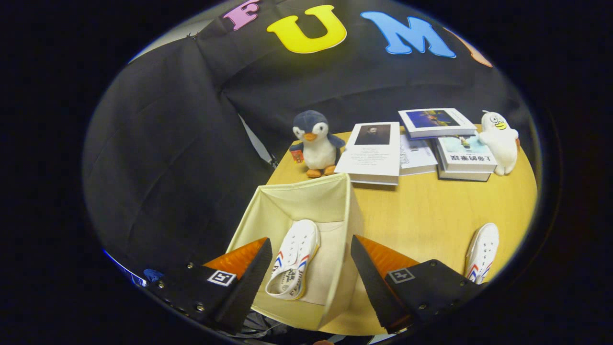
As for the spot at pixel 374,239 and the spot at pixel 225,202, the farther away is the spot at pixel 225,202.
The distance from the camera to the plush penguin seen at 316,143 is 45.0 cm.
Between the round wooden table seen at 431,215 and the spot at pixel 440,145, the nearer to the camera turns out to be the round wooden table seen at 431,215.
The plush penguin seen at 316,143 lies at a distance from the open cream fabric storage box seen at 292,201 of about 21.8 cm.
